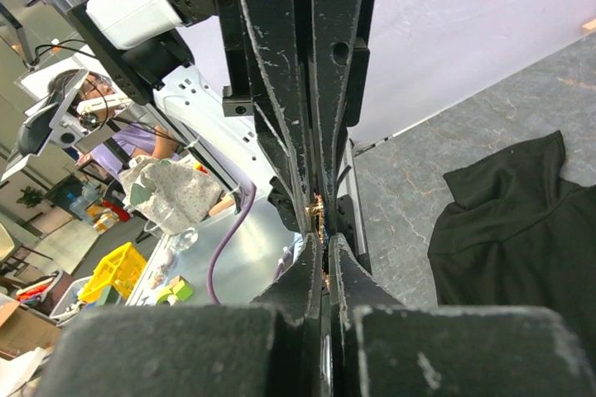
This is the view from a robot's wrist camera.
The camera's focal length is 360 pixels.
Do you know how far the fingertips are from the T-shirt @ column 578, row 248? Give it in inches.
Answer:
12.5 in
